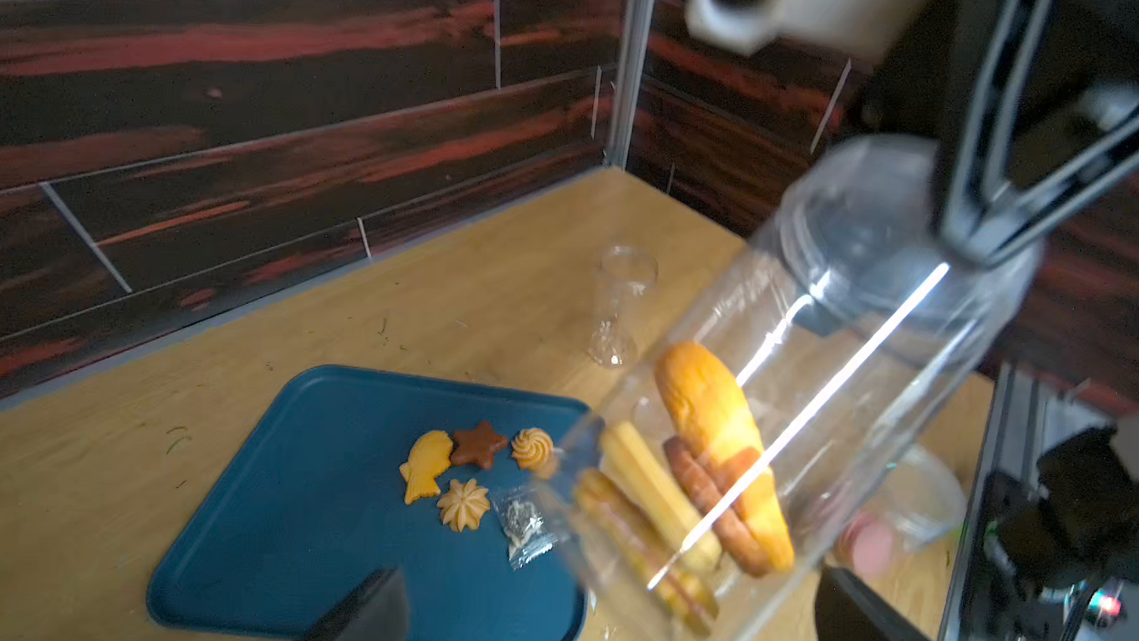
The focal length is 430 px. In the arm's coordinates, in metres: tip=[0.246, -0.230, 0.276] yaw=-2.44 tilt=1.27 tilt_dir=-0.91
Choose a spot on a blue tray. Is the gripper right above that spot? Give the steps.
Blue tray: at (275, 524)
Where the gripper would land: below the image
Gap right in the image ≈ -0.230 m
Gap up in the image ≈ 0.121 m
Image right, in the arm's axes = (cos(yaw), sin(yaw)) = (cos(-2.44), sin(-2.44)) = (-0.764, -0.645)
Image up, in the arm's axes = (-sin(yaw), cos(yaw)) = (0.645, -0.764)
Move = gap right × image right + gap up × image up = -0.230 × (-0.764, -0.645) + 0.121 × (0.645, -0.764) = (0.254, 0.056) m
Goal = tip + move = (0.246, -0.230) + (0.254, 0.056) = (0.500, -0.174) m
Distance to move = √(0.254² + 0.056²) = 0.260 m
Lined up (within 0.02 m)? 0.260 ≥ 0.02, so no
